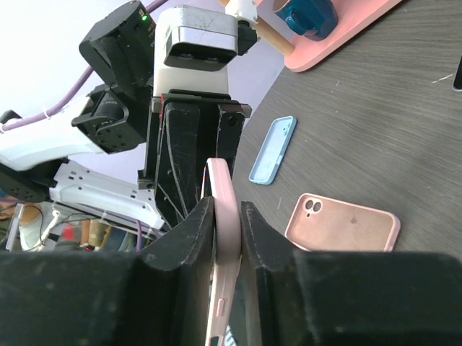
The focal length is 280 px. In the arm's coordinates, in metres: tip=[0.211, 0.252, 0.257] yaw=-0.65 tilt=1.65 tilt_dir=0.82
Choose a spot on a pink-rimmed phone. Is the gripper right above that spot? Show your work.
Pink-rimmed phone: pixel (217, 185)
Spot straight below the gripper: (226, 206)
Offset right in the image ≈ 0.009 m, ignoring height (the point only appears left of the landing spot because of the viewpoint)
Offset up in the image ≈ 0.002 m
Image right, in the arm's axes = (cos(yaw), sin(yaw)) = (cos(-0.65), sin(-0.65)) = (0.796, -0.605)
Image up, in the arm's axes = (-sin(yaw), cos(yaw)) = (0.605, 0.796)
Move = offset right × image right + offset up × image up = 0.009 × (0.796, -0.605) + 0.002 × (0.605, 0.796) = (0.008, -0.004) m
Goal = tip + move = (0.211, 0.252) + (0.008, -0.004) = (0.219, 0.248) m
Distance to move = √(0.008² + (-0.004)²) = 0.009 m
Lined up (within 0.02 m)? 0.009 < 0.02, so yes
